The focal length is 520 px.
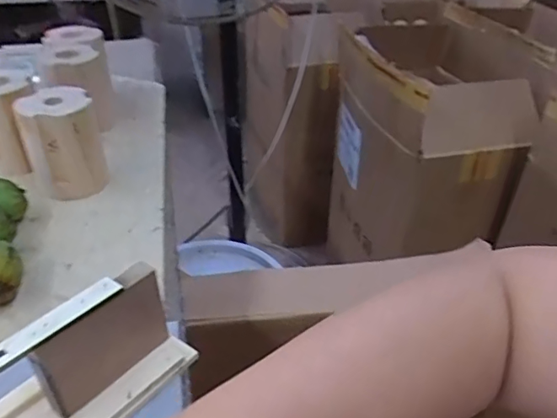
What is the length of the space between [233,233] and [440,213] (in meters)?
0.527

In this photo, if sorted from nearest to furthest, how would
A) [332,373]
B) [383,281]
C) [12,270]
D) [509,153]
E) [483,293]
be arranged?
1. [332,373]
2. [483,293]
3. [12,270]
4. [383,281]
5. [509,153]

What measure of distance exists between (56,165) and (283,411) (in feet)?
1.530

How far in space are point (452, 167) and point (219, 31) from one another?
0.516 m

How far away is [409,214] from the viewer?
105.6cm

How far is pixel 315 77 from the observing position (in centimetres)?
133.8

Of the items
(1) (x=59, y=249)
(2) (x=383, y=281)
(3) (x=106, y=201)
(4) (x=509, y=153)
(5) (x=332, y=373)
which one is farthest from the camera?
(4) (x=509, y=153)

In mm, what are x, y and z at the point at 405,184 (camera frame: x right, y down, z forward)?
(244, -47, 999)

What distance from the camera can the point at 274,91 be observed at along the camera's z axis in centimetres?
144.0

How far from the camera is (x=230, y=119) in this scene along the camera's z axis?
1.161 meters

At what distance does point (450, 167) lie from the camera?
3.129 feet

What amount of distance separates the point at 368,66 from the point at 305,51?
27.4cm

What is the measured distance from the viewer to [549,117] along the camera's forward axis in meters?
0.877

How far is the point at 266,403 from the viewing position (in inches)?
7.58

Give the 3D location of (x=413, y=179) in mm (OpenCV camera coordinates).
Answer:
(255, -54, 986)

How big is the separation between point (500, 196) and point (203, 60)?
655 millimetres

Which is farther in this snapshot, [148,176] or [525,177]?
[525,177]

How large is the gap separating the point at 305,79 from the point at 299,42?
0.299ft

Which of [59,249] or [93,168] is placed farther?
[93,168]

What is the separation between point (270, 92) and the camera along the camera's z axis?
1.465m

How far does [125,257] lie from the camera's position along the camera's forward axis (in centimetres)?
51.7

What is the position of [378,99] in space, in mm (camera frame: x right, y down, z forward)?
(186, -202, 976)

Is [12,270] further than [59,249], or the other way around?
[59,249]
